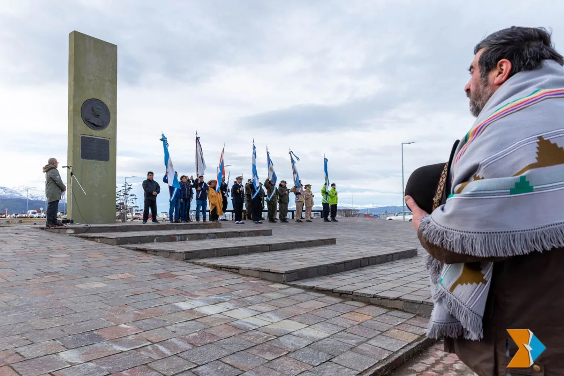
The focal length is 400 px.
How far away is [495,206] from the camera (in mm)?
1153

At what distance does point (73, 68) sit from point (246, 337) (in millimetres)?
11391

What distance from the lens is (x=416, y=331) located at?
367 centimetres

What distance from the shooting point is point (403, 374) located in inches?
117

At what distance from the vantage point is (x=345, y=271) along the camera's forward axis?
20.9 feet

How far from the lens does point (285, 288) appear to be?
16.6 ft

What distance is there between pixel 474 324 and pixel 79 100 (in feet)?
42.2

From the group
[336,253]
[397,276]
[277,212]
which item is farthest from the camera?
[277,212]

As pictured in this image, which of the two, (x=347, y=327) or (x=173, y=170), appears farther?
(x=173, y=170)

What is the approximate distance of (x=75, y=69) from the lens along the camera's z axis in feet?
38.7

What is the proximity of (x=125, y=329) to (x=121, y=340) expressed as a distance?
0.26 metres

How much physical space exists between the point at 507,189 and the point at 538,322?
1.29 ft

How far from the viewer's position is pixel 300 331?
11.5 ft

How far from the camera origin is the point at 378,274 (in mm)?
6074

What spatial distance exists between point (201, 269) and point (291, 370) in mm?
3455

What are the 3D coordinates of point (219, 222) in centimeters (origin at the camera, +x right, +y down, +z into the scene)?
(-234, 130, 1485)

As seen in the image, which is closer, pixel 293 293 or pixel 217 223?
pixel 293 293

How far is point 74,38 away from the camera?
11.8 meters

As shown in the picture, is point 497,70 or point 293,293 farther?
point 293,293

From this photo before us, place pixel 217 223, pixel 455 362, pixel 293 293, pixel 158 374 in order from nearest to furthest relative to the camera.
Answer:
pixel 158 374 < pixel 455 362 < pixel 293 293 < pixel 217 223

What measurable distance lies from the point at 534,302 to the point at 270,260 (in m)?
5.64

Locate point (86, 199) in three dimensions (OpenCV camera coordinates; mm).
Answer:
(-5899, 341, 11961)

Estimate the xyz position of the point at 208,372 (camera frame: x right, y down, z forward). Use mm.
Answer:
(-486, 1228, 2629)
